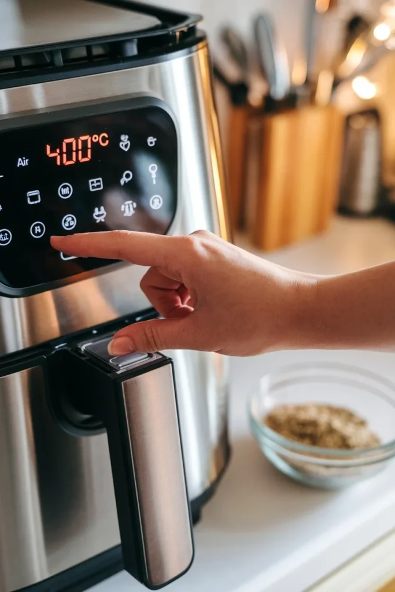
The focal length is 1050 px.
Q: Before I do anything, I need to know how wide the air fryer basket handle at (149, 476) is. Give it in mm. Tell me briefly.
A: Roughly 43 mm.
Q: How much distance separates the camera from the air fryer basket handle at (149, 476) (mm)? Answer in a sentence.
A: It's roughly 640 mm from the lens.
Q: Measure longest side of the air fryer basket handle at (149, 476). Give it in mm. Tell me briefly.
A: Roughly 133 mm at its longest.
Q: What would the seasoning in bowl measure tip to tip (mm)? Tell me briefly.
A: About 98 mm.
